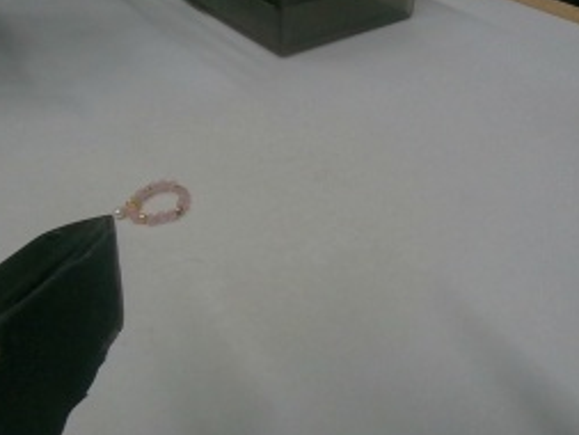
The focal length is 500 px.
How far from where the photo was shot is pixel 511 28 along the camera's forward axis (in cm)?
37.9

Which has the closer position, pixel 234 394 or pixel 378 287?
pixel 234 394

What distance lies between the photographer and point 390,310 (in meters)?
0.185

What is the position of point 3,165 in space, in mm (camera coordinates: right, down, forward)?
(-142, -26, 251)

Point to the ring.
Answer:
(156, 204)

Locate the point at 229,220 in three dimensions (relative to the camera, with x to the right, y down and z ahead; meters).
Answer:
(-0.026, 0.001, 0.221)

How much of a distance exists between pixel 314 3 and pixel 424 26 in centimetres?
10.4

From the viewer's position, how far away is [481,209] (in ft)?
0.742

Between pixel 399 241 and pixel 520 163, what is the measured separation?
0.300 ft

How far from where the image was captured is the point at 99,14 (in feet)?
1.288

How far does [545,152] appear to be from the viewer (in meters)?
0.259

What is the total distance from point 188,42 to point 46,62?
9.5cm

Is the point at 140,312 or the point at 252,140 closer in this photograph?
the point at 140,312

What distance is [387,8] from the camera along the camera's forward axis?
371 mm

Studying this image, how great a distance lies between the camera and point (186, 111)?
287 mm

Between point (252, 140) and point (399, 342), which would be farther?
point (252, 140)

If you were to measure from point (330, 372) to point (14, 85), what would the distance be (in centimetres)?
26.7

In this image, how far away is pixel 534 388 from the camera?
161 mm
